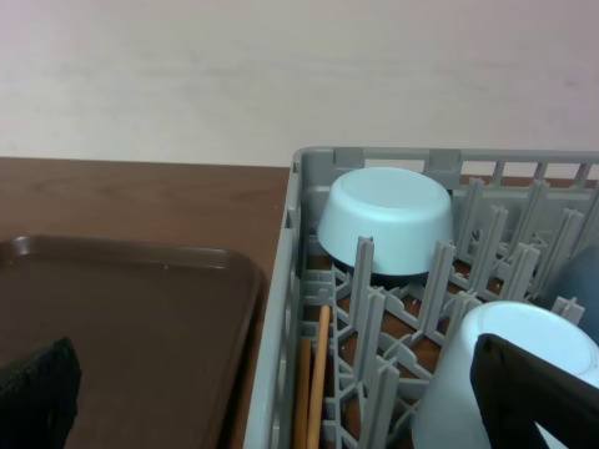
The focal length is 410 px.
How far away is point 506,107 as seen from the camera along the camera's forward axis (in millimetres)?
556

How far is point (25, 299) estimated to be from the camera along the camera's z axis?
35.3cm

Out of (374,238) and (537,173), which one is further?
(537,173)

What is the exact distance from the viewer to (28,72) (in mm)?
587

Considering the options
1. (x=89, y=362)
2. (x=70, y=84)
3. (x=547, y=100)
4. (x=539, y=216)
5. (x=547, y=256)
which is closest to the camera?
(x=89, y=362)

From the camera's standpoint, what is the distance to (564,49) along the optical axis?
518mm

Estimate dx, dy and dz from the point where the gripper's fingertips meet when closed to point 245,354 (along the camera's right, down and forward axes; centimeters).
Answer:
(-3.4, 6.7, 21.8)

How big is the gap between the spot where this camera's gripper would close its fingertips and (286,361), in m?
0.135

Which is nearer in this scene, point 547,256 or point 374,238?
point 374,238

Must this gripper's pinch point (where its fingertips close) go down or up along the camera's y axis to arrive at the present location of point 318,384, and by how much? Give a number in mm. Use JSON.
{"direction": "down", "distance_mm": 68}

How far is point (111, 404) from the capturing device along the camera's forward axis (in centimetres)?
26.6

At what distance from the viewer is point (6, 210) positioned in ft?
1.641

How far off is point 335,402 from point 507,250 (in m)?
0.253

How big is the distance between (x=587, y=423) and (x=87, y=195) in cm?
58.6

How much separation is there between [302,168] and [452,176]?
0.492 feet

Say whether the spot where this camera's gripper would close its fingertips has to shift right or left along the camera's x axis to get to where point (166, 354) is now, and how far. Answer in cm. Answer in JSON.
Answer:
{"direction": "left", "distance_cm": 9.5}

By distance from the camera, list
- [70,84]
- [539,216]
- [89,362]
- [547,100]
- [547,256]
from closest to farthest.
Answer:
[89,362] < [547,256] < [539,216] < [547,100] < [70,84]

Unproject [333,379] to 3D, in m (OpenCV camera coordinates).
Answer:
(0.023, 0.106, 0.278)

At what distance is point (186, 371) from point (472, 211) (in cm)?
29.3

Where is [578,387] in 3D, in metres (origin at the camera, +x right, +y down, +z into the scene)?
(0.047, 0.027, 0.072)

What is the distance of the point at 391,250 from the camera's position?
12.40 inches

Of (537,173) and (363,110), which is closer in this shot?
(537,173)

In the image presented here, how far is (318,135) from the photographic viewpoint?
596 mm

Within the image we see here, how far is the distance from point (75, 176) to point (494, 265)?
1.872 feet

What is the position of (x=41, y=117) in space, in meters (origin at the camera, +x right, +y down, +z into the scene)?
(-0.420, -0.174, 0.621)

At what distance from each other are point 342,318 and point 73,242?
0.988 ft

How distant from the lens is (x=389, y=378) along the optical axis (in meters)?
0.190
